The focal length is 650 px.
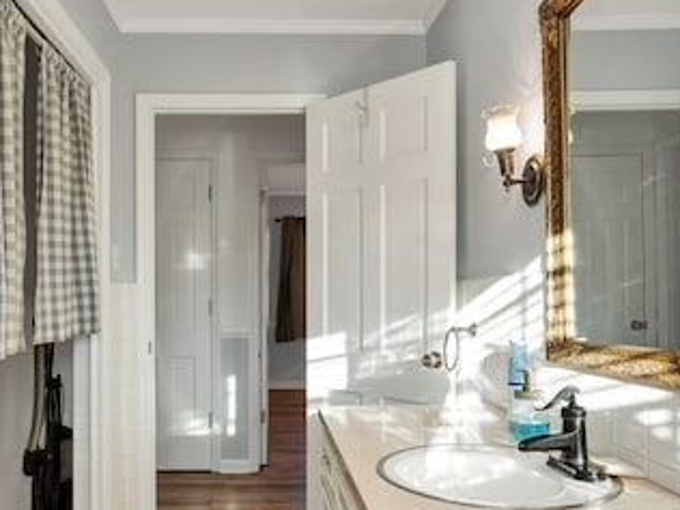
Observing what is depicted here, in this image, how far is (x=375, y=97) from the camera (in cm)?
288

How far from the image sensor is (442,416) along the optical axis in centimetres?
203

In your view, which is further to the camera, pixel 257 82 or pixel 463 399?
pixel 257 82

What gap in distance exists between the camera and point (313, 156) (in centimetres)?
309

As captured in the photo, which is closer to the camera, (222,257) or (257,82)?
(257,82)

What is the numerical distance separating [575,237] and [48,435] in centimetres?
226

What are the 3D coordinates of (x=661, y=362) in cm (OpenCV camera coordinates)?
(60, 21, 131)

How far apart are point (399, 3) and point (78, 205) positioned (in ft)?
5.43

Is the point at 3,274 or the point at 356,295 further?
the point at 356,295

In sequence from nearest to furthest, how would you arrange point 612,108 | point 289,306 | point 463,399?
point 612,108 → point 463,399 → point 289,306

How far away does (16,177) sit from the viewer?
190cm

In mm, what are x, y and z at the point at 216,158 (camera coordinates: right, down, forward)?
(-827, -630, 4301)

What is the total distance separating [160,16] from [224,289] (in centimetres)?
186

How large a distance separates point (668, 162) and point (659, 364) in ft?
1.27

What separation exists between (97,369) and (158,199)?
6.10 ft

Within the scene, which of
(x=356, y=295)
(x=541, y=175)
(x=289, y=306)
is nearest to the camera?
(x=541, y=175)

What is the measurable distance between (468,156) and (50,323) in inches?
65.7

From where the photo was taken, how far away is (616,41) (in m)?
1.57

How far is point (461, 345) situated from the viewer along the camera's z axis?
250 centimetres

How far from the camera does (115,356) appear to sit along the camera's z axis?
277cm

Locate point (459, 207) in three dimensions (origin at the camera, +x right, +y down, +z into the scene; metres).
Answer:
(0.47, -0.18, 2.72)

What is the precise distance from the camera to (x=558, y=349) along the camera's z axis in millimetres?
1731

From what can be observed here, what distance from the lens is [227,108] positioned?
3.10 metres
